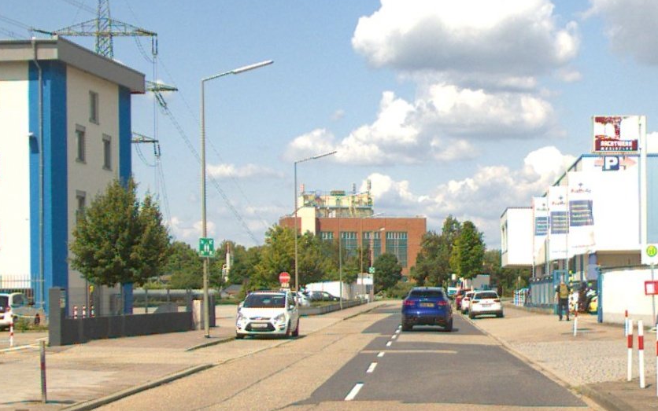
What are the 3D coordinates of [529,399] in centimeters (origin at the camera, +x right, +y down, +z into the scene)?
(305, 283, 1910)

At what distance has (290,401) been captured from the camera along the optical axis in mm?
19215

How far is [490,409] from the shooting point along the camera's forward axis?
57.9ft

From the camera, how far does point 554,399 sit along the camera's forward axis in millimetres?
19159

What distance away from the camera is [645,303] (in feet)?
135

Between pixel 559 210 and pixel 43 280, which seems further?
pixel 559 210

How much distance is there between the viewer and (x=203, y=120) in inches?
1705

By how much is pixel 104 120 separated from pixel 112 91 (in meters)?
2.04

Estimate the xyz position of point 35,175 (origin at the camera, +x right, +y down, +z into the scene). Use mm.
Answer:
(-13233, -1258, 59245)

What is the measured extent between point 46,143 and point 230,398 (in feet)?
133

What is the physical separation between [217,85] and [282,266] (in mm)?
37430

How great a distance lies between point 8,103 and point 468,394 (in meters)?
43.4

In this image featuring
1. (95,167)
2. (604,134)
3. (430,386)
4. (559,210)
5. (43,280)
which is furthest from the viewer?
(559,210)

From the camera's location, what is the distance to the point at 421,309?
47690 mm

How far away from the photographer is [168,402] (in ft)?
65.8

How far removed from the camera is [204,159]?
4323cm

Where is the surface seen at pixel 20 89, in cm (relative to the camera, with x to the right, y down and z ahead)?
(-1388, -495, 5963)

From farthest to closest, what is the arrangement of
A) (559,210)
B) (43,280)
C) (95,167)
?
(559,210) > (95,167) > (43,280)

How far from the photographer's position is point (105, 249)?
4966 cm

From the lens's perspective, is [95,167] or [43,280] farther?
[95,167]

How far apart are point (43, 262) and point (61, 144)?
212 inches

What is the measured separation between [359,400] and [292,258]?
60796mm
